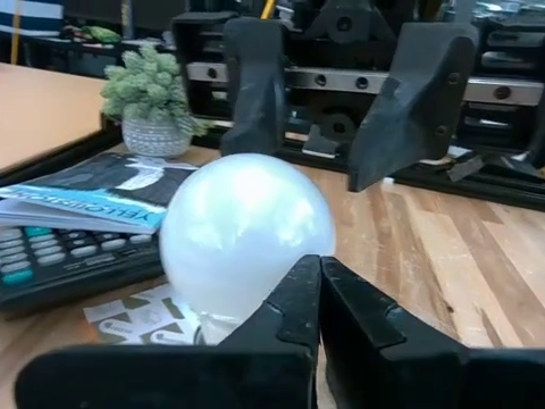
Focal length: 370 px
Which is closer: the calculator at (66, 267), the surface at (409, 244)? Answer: calculator at (66, 267)
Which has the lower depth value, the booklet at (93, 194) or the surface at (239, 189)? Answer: surface at (239, 189)
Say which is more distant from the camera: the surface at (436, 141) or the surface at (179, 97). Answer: surface at (179, 97)
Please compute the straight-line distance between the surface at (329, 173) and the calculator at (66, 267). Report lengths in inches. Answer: 15.7
